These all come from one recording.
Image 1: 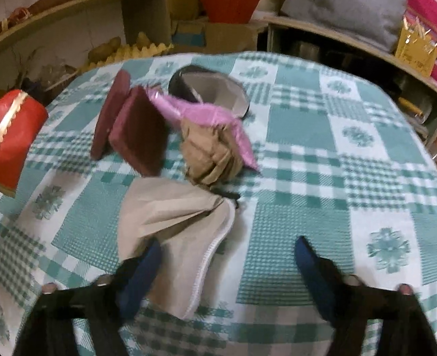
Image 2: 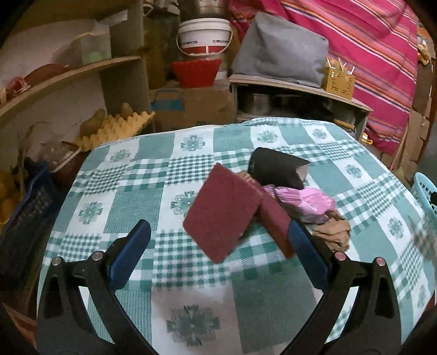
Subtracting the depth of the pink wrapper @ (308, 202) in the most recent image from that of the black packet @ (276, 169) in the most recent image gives 1.6 inches.
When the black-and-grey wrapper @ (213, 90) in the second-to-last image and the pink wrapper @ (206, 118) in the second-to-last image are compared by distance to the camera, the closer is the pink wrapper.
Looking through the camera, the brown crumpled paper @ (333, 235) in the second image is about 5.2 inches away.
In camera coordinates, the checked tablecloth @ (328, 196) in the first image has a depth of 6.3 inches.
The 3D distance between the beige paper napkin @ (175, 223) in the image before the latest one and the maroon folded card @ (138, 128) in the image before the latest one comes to 3.5 inches.
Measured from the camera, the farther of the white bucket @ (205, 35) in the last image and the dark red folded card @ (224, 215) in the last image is the white bucket.
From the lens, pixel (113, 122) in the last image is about 23.2 inches away.
